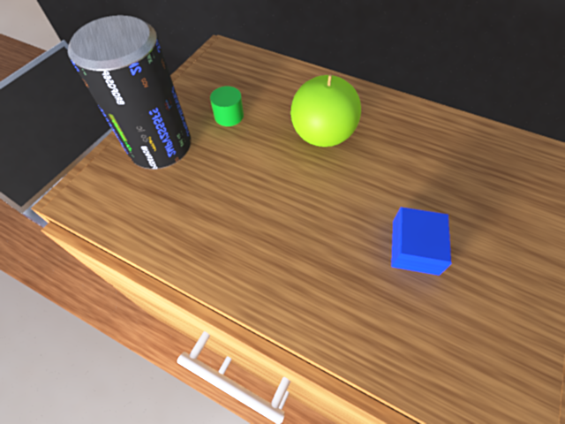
Could you estimate how far the can located at <132, 88> is from the camera? Round it. -> About 26cm
camera to point <459, 89> distance pls
Round it. -> About 84cm
Tell me: the block located at <421, 241> or the cylinder located at <227, 106>, which is nearer the camera? -> The block
Of point <175, 280> and point <19, 102>, which has the smaller depth? -> Point <175, 280>
Is point <80, 298> located more distant from the camera compared to point <350, 285>? -> Yes
Would you say point <439, 109> is behind point <161, 212>, depth-wise, from the camera's view? -> Yes
